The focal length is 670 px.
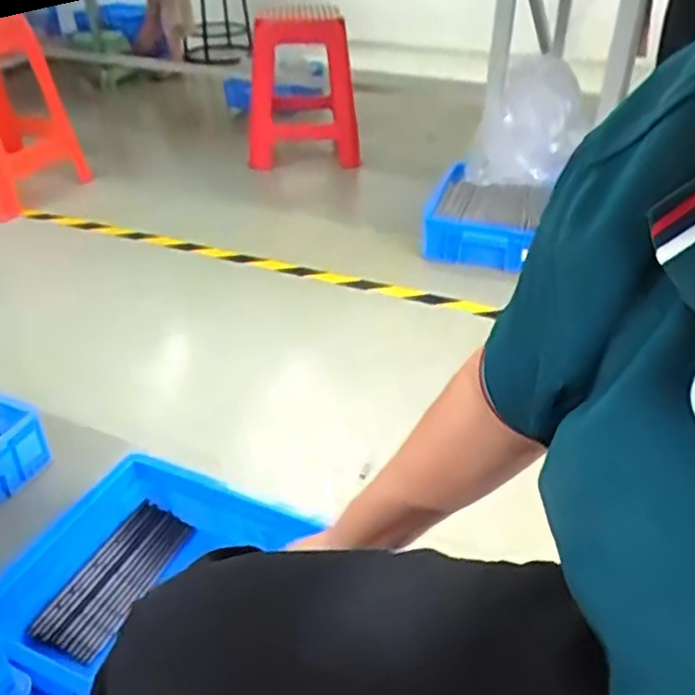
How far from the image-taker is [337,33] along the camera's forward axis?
1548mm

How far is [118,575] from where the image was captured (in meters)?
0.930

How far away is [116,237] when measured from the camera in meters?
2.237

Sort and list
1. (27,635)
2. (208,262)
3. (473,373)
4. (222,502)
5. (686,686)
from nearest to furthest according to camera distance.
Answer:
1. (686,686)
2. (473,373)
3. (27,635)
4. (222,502)
5. (208,262)

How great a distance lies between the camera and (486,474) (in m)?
0.519

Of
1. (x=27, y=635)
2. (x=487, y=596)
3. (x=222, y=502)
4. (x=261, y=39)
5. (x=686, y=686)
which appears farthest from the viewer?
(x=261, y=39)

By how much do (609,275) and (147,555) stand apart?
87.9 cm

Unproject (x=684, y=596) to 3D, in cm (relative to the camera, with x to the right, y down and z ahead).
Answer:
(11.1, 8.2, 22.3)

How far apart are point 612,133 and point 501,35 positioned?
1.440 meters

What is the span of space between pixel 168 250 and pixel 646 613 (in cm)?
195.0

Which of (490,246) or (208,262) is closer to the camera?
(490,246)

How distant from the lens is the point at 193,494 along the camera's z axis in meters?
1.011

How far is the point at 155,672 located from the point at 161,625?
22 millimetres

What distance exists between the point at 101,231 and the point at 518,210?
1.385 metres

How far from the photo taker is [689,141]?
0.207 metres

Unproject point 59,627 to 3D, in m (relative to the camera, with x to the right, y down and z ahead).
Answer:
(-0.369, 0.359, 0.864)

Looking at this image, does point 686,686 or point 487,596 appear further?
point 487,596

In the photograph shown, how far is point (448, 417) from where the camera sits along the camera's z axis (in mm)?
517

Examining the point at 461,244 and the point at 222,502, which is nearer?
the point at 222,502

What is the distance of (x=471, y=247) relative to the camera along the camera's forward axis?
1566 mm

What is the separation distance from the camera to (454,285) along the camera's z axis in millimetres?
1564

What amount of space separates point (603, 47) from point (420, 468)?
214.6cm

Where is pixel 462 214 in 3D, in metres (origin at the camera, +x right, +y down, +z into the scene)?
(0.268, -0.312, 1.576)
